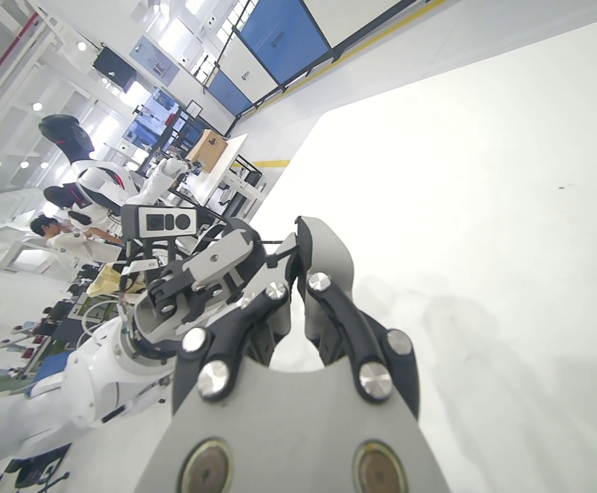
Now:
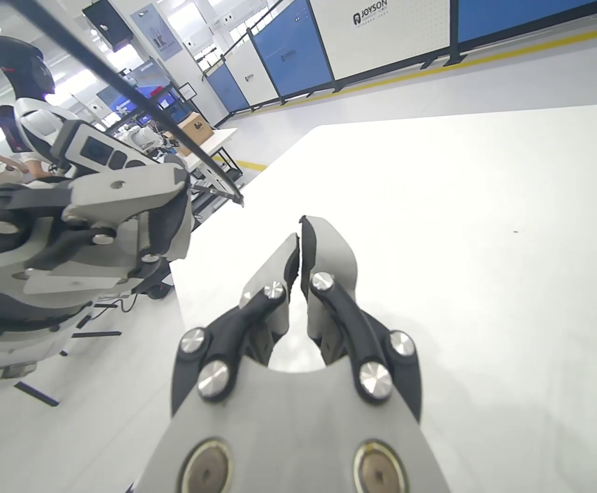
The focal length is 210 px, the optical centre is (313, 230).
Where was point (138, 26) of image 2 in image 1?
[138, 62]
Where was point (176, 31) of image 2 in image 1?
[169, 53]
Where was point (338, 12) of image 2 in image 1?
out of view
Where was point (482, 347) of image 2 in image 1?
[537, 311]
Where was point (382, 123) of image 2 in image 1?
[392, 92]
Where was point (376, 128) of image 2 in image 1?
[386, 100]
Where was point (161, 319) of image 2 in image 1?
hidden
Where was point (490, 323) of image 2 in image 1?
[543, 287]
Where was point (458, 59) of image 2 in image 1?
out of view
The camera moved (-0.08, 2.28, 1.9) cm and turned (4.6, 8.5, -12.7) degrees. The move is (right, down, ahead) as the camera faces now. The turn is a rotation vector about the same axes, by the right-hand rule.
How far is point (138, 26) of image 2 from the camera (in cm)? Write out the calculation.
Same point in image 1: (138, 62)
Lens distortion: small
With the camera's turn undone = (138, 62) rotated by (-4.6, -8.5, 12.7) degrees = (138, 30)
Disparity in y = 30 - 26 = 4 px, too small to triangulate
Depth ≈ 332.8 cm
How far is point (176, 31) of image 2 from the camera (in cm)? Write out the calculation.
Same point in image 1: (169, 53)
Lens distortion: small
With the camera's turn undone = (169, 53) rotated by (-4.6, -8.5, 12.7) degrees = (175, 33)
Disparity in y = 33 - 31 = 2 px, too small to triangulate
Depth ≈ 369.9 cm
